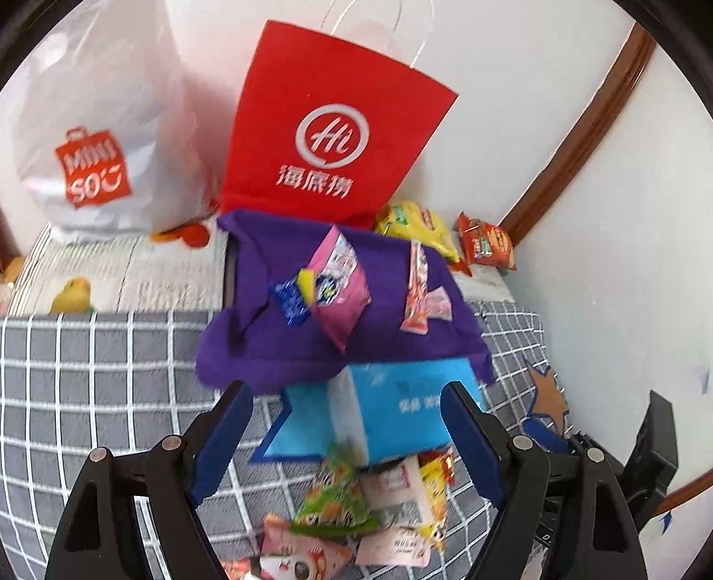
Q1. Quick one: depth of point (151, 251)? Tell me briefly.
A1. That's 0.275 m.

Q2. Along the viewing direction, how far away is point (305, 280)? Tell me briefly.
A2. That's 0.257 m.

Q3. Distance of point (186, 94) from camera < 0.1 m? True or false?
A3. false

